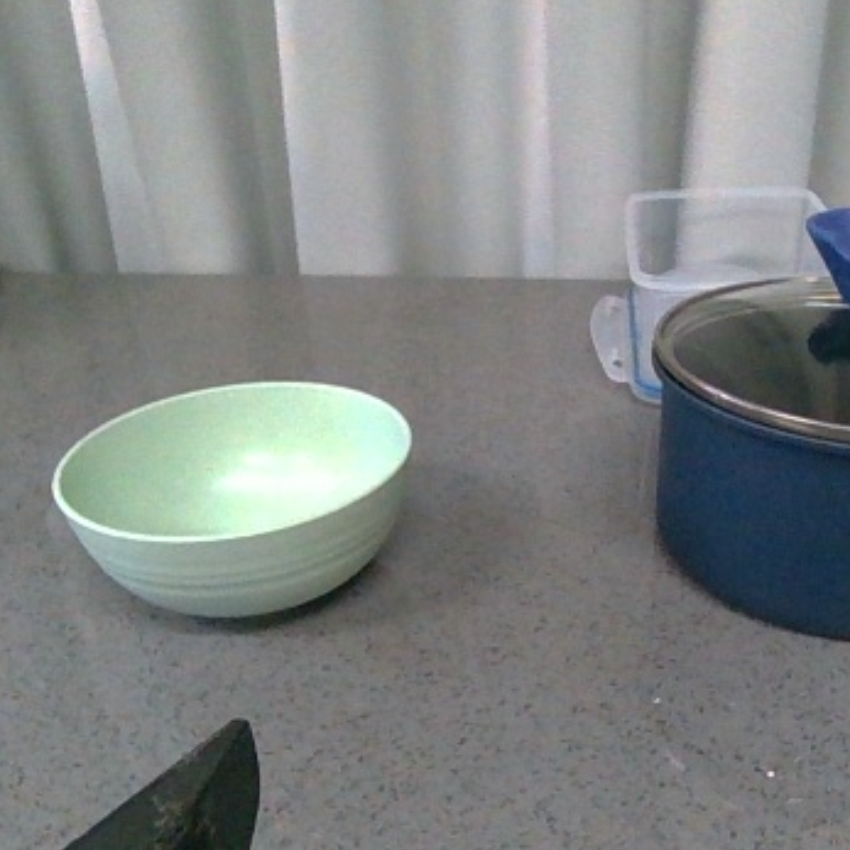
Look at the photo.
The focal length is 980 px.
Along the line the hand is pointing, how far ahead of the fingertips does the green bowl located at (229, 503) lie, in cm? About 29 cm along the axis.
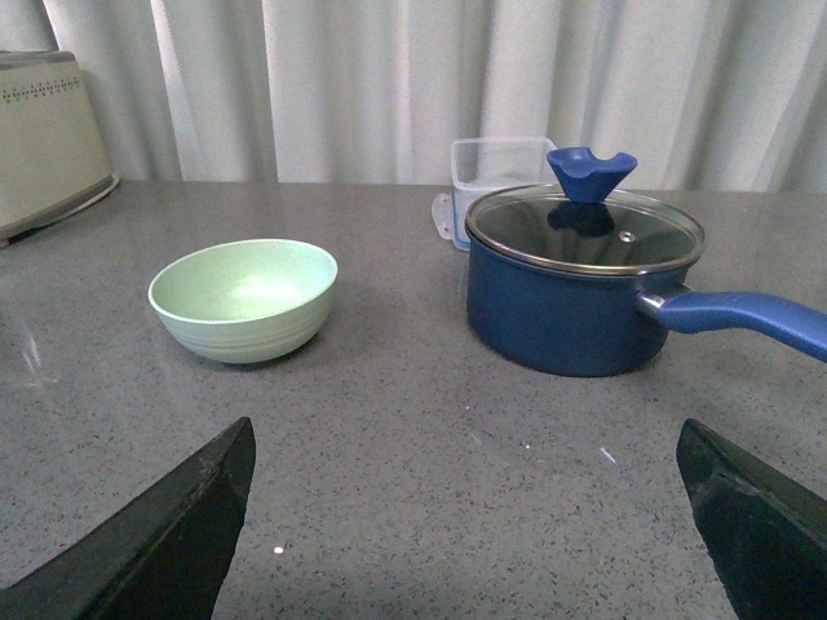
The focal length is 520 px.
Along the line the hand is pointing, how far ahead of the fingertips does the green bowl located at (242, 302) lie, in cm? About 29 cm along the axis.
